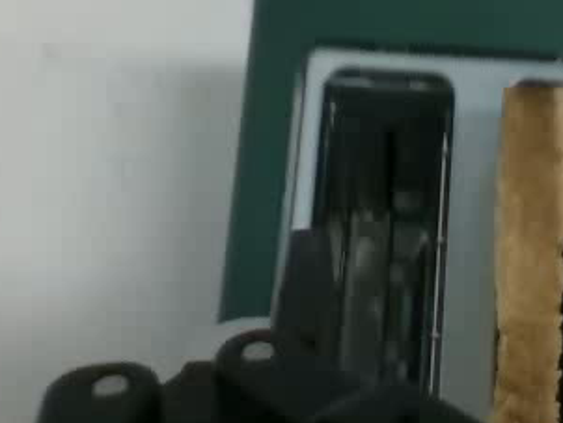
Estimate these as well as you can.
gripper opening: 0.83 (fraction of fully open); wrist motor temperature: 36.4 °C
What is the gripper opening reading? The gripper opening reads 0.83 of fully open.
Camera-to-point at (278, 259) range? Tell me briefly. I'd say 292 millimeters.
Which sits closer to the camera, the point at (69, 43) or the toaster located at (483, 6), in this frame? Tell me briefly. The toaster located at (483, 6) is closer to the camera.
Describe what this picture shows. A blurry close view from above of a green and silver toaster with a slice of bread in one slot and the other slot empty, on a pale surface, with dark gripper parts at the bottom.
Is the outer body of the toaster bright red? No, the outer body of the toaster is dark green.
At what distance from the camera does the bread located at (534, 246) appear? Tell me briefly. About 251 millimeters.
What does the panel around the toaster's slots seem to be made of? Metal, by the look of it
